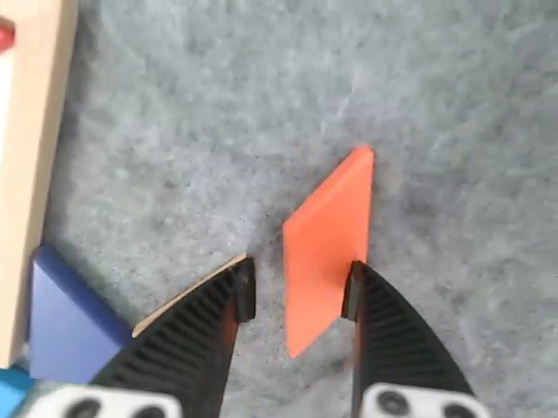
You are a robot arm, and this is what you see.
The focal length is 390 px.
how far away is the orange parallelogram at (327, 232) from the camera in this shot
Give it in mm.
Approximately 120 millimetres.

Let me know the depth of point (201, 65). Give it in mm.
Approximately 108 millimetres.

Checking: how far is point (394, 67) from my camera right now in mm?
Approximately 108 millimetres.

